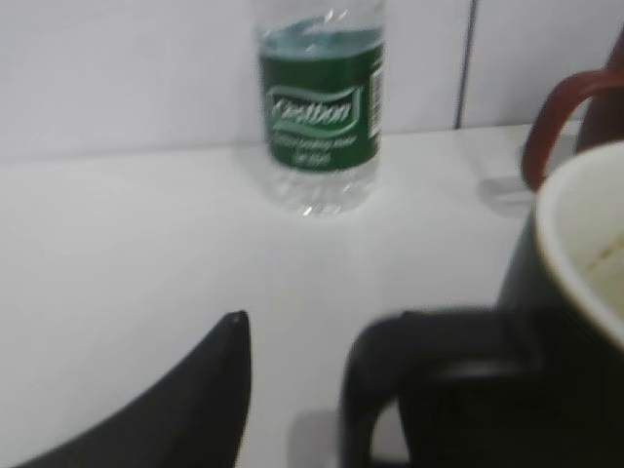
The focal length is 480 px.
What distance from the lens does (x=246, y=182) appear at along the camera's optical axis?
0.281 m

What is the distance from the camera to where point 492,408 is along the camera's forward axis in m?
0.076

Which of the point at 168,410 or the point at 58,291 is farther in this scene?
the point at 58,291

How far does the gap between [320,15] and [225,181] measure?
0.118 m

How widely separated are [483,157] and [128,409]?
0.851ft

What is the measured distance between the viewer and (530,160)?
214 mm

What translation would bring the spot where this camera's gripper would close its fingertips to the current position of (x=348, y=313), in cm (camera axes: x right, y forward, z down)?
(1.1, 6.9, 0.2)

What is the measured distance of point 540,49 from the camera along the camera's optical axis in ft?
0.998

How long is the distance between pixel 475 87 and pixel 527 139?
4.44 inches

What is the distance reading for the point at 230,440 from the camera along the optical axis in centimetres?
9.9

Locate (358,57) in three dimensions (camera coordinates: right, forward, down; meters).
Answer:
(0.020, 0.208, -0.069)

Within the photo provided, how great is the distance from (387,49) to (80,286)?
21.6cm

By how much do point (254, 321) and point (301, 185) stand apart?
7.7 centimetres

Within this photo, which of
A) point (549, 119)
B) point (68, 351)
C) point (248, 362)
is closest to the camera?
point (248, 362)

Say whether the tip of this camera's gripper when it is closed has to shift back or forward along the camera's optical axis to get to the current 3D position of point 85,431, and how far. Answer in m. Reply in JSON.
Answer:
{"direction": "forward", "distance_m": 0.034}

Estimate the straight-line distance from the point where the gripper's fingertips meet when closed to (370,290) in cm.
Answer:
8.2

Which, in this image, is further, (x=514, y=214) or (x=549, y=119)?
(x=514, y=214)

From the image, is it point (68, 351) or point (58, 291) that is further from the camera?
point (58, 291)

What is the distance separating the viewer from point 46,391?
0.549ft

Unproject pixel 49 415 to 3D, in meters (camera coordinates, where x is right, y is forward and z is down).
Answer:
(-0.087, 0.159, 0.065)

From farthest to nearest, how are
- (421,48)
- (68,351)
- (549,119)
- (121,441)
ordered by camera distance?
(421,48) → (549,119) → (68,351) → (121,441)

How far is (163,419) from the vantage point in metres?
0.073

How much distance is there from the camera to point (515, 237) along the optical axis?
0.729 ft

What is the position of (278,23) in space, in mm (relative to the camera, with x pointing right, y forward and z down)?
(-14, 203, -81)

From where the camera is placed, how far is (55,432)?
15.4 centimetres

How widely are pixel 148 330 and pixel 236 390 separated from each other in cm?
9.9

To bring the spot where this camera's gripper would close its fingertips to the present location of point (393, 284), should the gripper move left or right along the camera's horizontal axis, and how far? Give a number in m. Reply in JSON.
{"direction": "right", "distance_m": 0.031}
